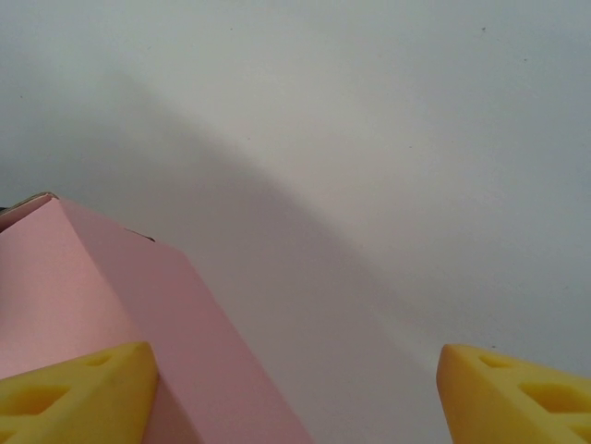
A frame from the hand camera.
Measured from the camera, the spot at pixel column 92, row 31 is 25 centimeters away.
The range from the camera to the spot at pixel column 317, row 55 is 23 centimeters.
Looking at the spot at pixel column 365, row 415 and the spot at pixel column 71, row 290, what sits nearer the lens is the spot at pixel column 71, row 290.
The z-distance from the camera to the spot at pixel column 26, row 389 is 7 centimeters.
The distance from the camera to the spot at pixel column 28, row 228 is 11 centimeters.
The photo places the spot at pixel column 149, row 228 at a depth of 21 centimeters.
